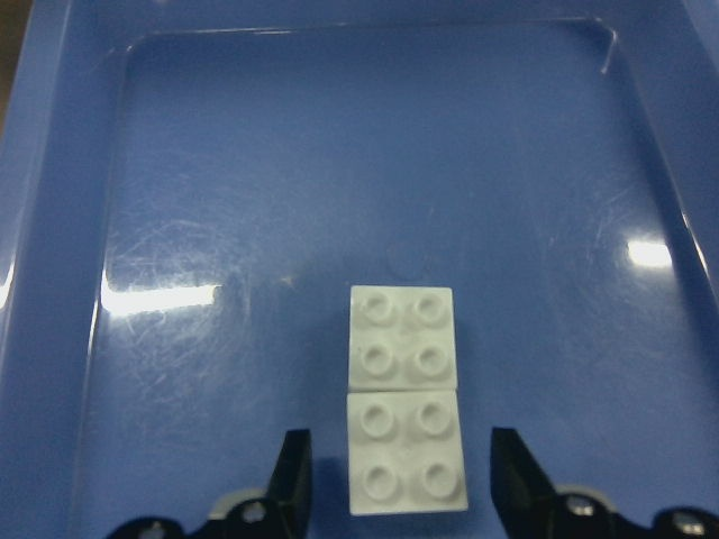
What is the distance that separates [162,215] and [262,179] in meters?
0.040

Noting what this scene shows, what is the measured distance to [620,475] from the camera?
0.164 m

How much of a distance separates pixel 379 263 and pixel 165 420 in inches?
3.49

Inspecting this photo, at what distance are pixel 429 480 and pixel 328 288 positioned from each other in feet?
0.239

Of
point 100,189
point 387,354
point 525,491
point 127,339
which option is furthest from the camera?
point 100,189

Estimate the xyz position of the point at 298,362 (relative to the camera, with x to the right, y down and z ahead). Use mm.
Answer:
(-21, 31, 175)

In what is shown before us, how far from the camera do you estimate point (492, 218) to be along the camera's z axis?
0.651 feet

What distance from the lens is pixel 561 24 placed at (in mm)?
238

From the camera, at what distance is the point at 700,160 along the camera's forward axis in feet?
0.639

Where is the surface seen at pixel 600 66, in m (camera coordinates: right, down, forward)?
(0.105, -0.089, 0.229)

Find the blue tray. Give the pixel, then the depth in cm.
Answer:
(224, 168), 20.4 cm

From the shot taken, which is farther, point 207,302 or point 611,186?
point 611,186

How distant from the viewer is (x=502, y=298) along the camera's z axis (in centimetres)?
18.6

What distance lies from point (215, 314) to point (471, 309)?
89mm

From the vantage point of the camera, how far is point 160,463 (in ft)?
0.531

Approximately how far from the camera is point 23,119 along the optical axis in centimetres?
17.4

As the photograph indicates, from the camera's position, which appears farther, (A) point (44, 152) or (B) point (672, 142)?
(B) point (672, 142)

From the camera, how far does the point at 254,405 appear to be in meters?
0.169
